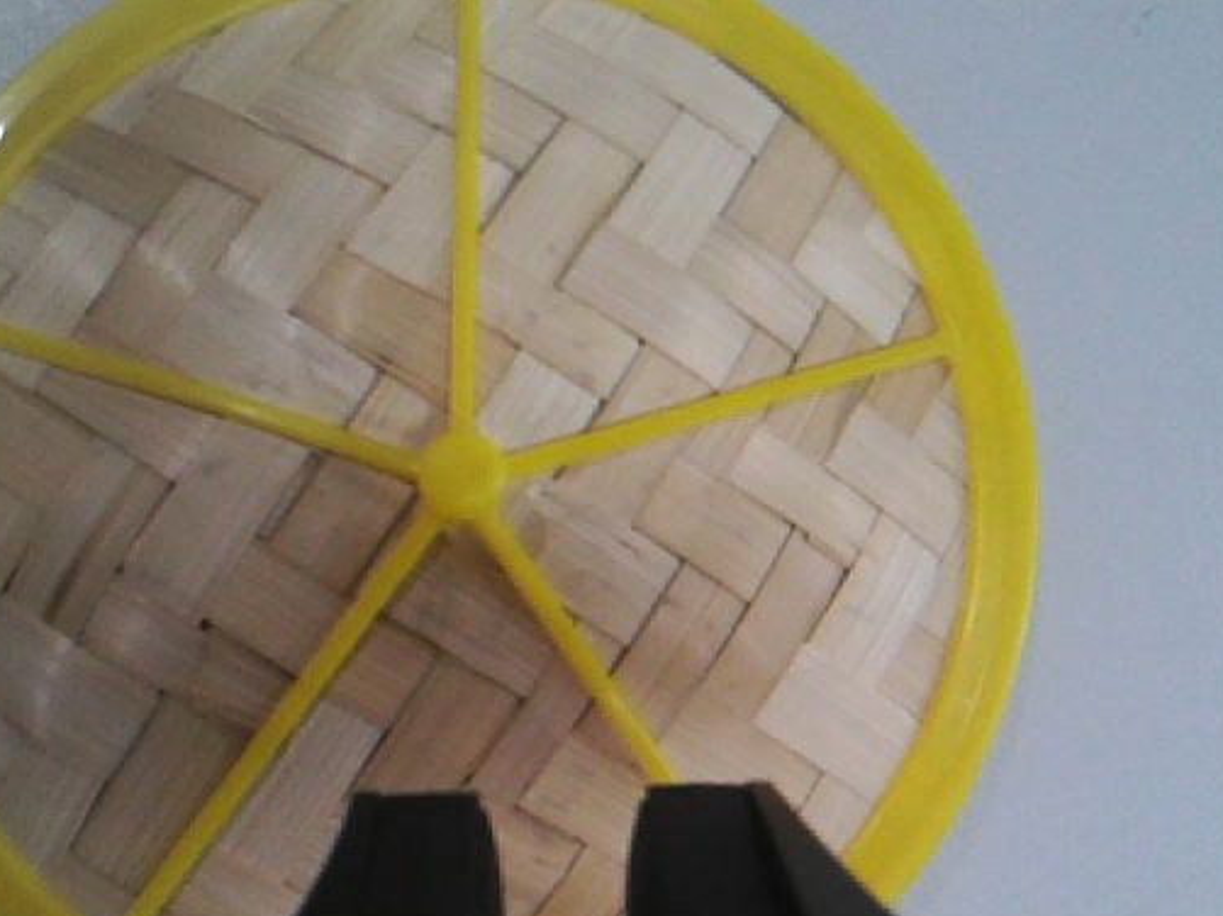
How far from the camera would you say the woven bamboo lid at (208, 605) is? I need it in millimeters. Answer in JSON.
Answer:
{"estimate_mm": 198}
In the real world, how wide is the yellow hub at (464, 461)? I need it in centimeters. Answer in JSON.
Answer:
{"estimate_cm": 1.4}
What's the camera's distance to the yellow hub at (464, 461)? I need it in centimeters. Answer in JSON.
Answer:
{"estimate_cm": 19.7}
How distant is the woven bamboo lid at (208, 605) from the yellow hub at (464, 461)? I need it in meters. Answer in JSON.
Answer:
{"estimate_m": 0.048}
